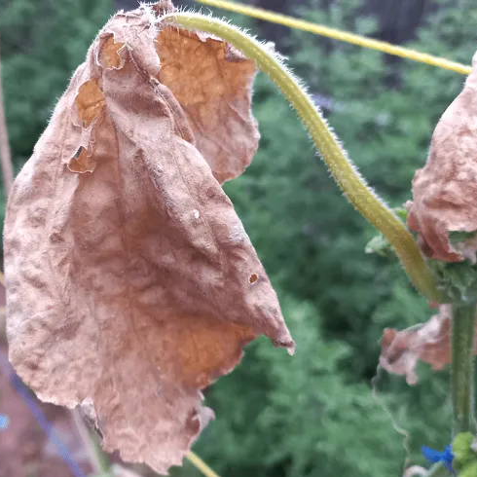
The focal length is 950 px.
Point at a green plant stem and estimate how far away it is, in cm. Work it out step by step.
Position in the image: (324, 147)
Opposite edges: (194, 13), (445, 301)
Span in the image = sqrt((445 - 194)**2 + (301 - 13)**2) = 382 px
Physical span ~ 11.0 cm
Distance from the camera = focal length * physical span / span in the image = 950 * 11.0 / 382 = 27.4 cm
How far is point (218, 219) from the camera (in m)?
0.26
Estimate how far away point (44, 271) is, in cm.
25.8
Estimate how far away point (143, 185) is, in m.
0.27
